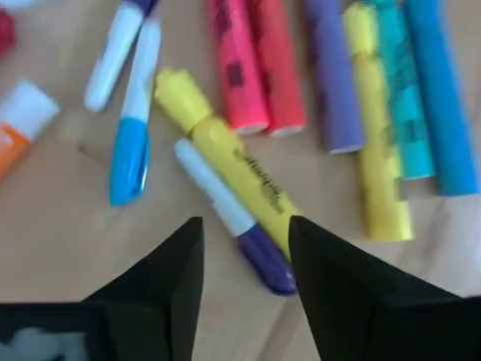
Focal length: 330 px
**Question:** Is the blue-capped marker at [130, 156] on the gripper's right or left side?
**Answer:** left

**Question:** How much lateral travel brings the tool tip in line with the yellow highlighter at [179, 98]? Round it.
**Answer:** left: 0.03m

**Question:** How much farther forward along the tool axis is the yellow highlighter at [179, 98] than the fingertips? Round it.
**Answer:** 0.05m

